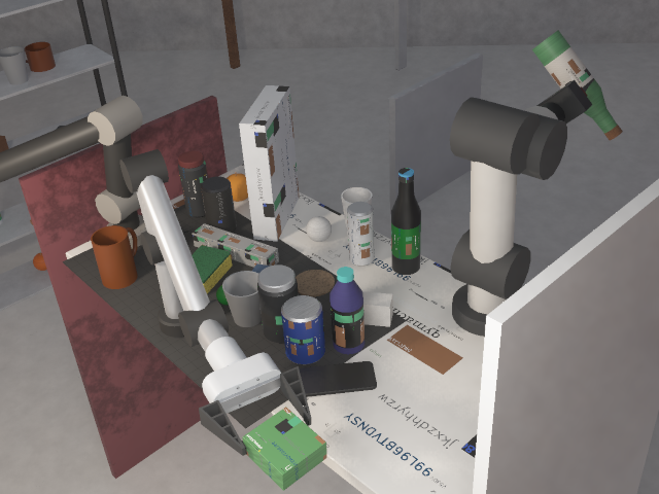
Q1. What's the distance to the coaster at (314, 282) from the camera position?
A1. 170 centimetres.

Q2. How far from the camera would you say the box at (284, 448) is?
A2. 118 centimetres.

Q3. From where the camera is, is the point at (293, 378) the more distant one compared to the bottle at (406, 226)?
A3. No.

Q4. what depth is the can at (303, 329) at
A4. 146 centimetres.

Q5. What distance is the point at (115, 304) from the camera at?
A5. 169 centimetres.

